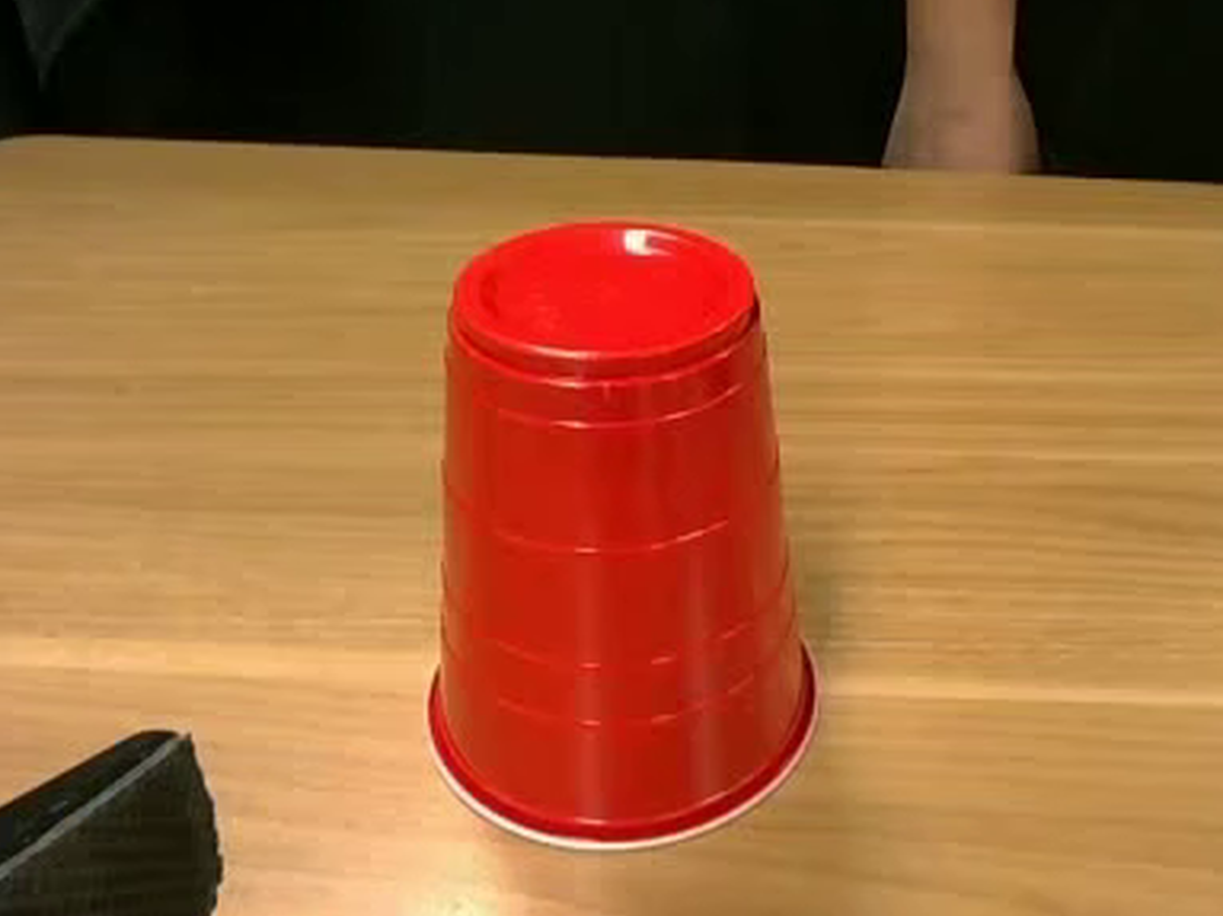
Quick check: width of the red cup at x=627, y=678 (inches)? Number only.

2.7

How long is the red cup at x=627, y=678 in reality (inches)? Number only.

5.3

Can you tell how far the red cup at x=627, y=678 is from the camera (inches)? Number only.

9.9

